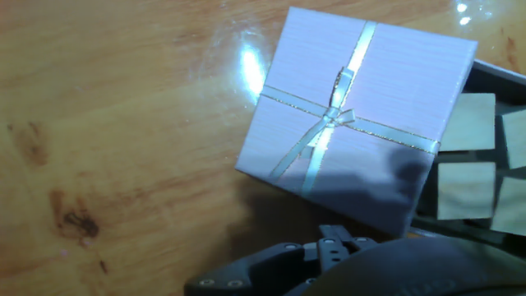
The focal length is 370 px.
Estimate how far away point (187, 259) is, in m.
0.364
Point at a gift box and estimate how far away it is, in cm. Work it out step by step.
Position in the image: (364, 83)
Edge pixels: (316, 202), (385, 24)
Size in the image = √((385 − 316)² + (202 − 24)²) = 191 px
Actual size ≈ 14.9 cm
Depth = focal length × actual size / size in the image = 370 × 14.9 / 191 = 28.9 cm
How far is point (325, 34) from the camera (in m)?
0.306
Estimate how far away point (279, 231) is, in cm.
36.8
